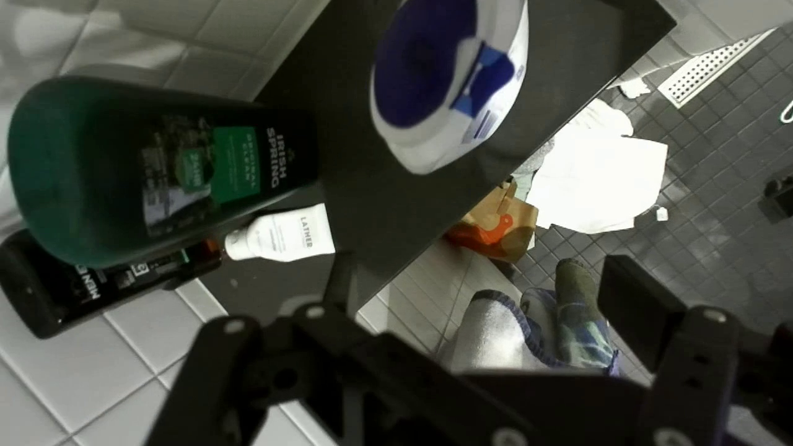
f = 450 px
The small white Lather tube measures five centimetres across.
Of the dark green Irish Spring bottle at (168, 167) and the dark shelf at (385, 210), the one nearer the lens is the dark green Irish Spring bottle.
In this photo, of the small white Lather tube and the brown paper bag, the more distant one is the brown paper bag.
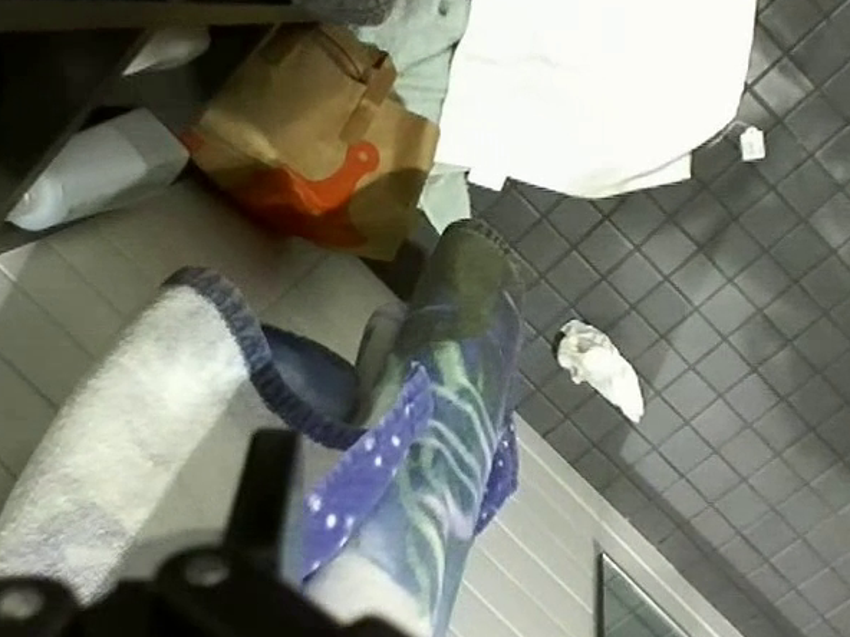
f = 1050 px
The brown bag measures twenty-one centimetres across.
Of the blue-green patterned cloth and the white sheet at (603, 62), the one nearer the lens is the blue-green patterned cloth.
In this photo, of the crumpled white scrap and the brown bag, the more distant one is the crumpled white scrap.
